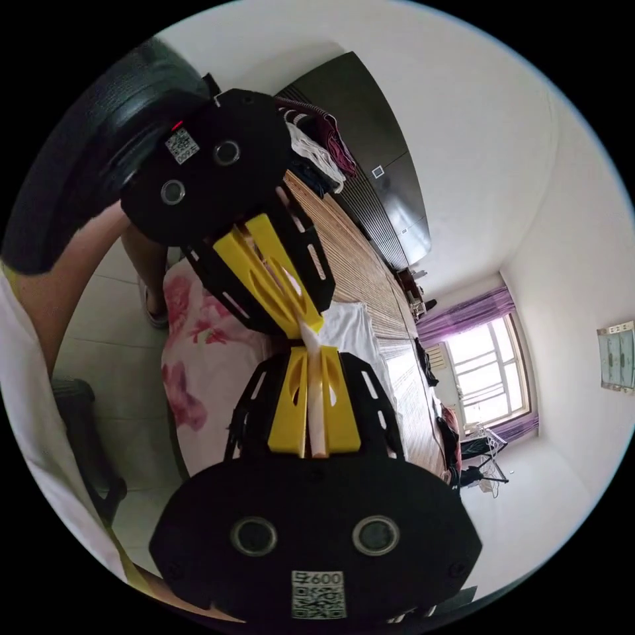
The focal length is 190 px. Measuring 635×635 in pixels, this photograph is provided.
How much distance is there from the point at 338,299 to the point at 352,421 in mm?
376

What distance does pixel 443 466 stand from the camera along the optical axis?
0.85 meters

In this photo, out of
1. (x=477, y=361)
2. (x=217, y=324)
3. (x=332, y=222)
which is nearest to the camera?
(x=217, y=324)

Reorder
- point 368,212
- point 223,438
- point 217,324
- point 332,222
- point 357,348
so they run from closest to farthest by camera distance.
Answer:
point 223,438 < point 217,324 < point 357,348 < point 332,222 < point 368,212

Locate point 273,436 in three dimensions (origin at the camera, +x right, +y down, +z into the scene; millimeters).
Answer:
(-16, 41, 61)

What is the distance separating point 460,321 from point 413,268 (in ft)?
7.63

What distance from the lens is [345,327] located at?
0.39 meters

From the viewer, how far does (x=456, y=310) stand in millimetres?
3701

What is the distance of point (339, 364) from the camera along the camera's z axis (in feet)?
0.32

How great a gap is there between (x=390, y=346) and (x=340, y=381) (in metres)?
0.65

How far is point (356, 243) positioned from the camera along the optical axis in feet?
2.78

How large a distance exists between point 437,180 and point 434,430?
1.99m

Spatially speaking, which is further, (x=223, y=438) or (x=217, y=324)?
(x=217, y=324)

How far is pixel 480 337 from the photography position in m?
3.46

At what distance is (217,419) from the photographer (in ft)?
0.58

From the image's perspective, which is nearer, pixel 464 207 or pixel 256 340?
pixel 256 340

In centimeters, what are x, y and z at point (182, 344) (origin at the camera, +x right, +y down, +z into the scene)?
(-17.3, 2.6, 20.4)

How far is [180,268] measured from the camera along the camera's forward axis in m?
0.25

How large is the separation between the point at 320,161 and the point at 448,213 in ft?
6.20

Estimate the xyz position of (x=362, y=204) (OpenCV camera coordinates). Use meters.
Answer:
(0.344, -0.898, 1.204)

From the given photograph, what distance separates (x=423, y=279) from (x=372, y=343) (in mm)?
3142

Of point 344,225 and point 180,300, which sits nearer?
point 180,300

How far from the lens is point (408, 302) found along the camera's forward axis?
230.4 cm
